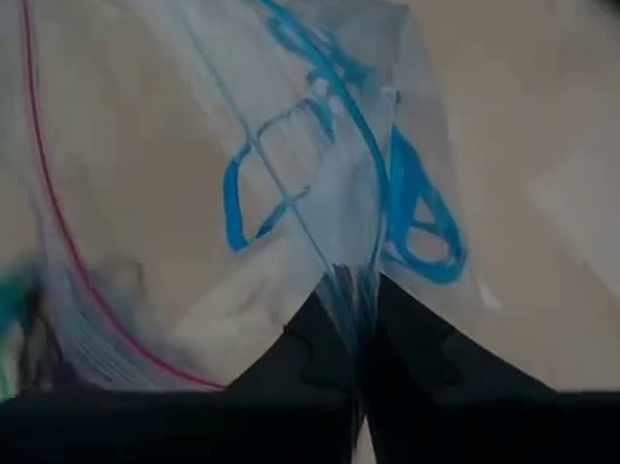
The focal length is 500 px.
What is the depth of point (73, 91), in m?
0.35
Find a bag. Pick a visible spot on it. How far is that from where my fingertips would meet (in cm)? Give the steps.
Where the fingertips would meet: pixel (360, 286), depth ≈ 11.0 cm
Bag: pixel (243, 215), depth ≈ 30.1 cm
Forward = object depth - fingertip depth = 30.1 - 11.0 = 19.1 cm
Right of the fingertips ≈ -5.2 cm
Down from the fingertips ≈ -0.9 cm
Distance = sqrt(forward^2 + right^2 + down^2) = sqrt(19.1^2 + (-5.2)^2 + (-0.9)^2) = 19.8 cm
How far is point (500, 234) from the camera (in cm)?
26.8
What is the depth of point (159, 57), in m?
0.34
